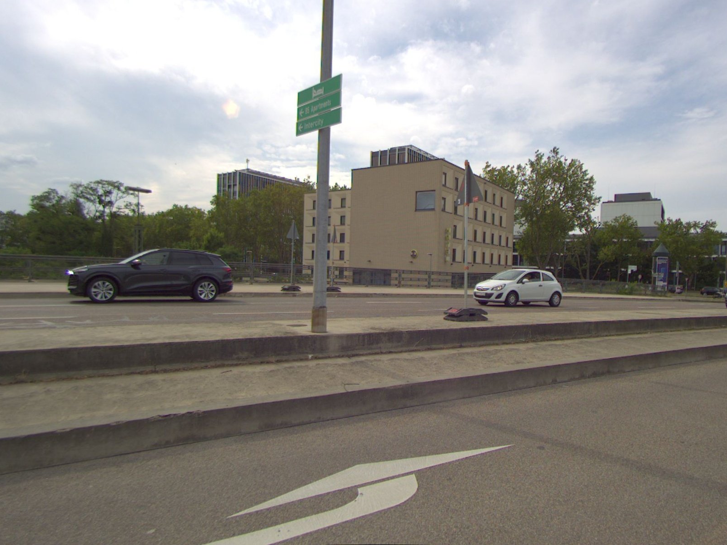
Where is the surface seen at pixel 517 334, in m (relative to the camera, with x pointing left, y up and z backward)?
(-2.81, -1.08, -8.03)

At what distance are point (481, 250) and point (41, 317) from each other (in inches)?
2269

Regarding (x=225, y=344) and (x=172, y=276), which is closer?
(x=225, y=344)

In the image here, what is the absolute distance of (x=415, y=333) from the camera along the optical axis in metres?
6.95

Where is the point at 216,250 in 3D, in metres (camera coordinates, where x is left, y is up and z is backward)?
(23.18, 3.24, -71.48)

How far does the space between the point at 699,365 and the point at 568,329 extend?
2.16m

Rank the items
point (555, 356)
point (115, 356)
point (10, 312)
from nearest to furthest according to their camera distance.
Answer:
point (115, 356) < point (555, 356) < point (10, 312)

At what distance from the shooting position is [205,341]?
5426mm

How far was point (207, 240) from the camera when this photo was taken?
77157 mm

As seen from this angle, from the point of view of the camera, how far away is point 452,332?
7311 mm

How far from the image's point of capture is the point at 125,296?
1364cm

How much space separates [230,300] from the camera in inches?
578

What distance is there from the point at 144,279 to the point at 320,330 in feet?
31.9

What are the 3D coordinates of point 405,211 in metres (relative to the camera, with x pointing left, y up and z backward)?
(-5.04, 6.89, -52.73)

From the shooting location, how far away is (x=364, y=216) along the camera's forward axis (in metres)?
56.4

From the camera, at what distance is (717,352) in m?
8.71

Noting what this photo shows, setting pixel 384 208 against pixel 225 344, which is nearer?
pixel 225 344

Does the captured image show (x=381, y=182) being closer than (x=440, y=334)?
No

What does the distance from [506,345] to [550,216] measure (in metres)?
70.0

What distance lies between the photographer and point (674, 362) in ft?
25.3

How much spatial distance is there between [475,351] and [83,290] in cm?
1432

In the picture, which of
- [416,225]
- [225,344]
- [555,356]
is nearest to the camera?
[225,344]

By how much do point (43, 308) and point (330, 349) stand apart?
8.66 meters
